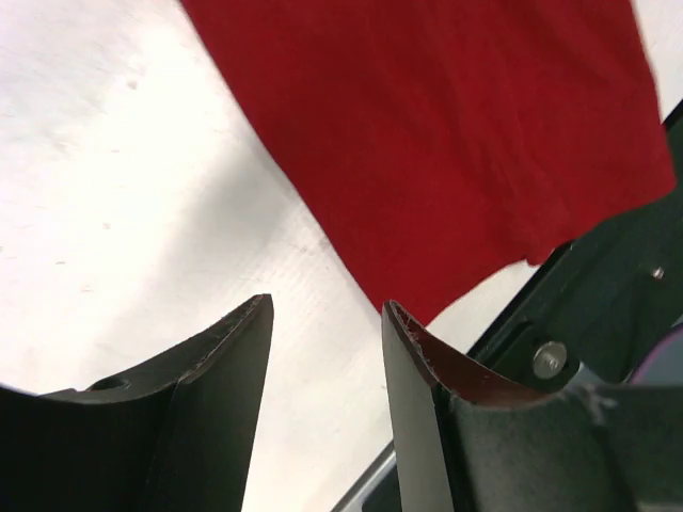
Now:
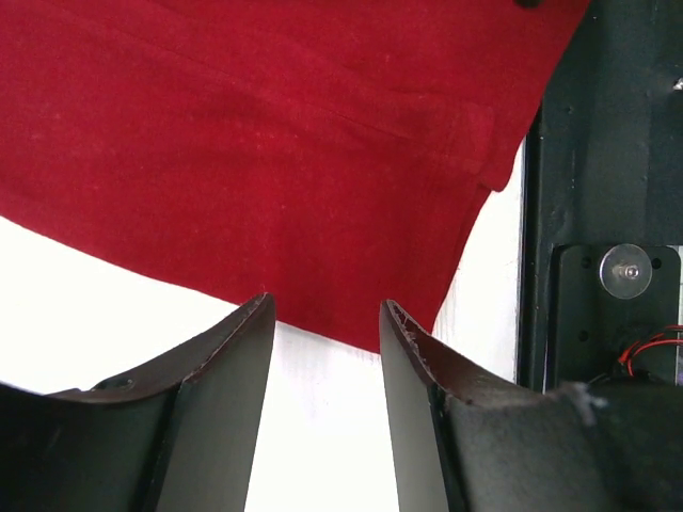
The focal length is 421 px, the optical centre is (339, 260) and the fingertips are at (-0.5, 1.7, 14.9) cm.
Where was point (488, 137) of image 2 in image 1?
[555, 228]
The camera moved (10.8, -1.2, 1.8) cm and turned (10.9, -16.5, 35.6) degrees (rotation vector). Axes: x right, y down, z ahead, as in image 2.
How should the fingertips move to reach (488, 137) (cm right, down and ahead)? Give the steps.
In image 1: (555, 228)
Lens distortion: small
Without the rotation = (555, 228) rotated by (-10.9, 16.5, -35.6) degrees = (672, 123)
Parallax in x = 672 - 488 = 184 px
Pixels from centre = 672 - 339 = 333 px
Depth = (focal length * move right - pixels from centre * move ahead) / parallax = (421 * 10.8 - 333 * 1.8) / 184 = (4546.8 - 599.4) / 184 = 3947.4 / 184 = 21.5 cm
Right of the camera = (x - centre x) * depth / focal length = (488 - 339) * 21.5 / 421 = 7.6 cm
Down from the camera = (y - centre y) * depth / focal length = (137 - 260) * 21.5 / 421 = -6.3 cm
Offset = (right, down, depth) - fingertips = (7.6, -6.3, 21.5) - (-0.5, 1.7, 14.9) = (8.1, -8.0, 6.6) cm
Between the fingers? no
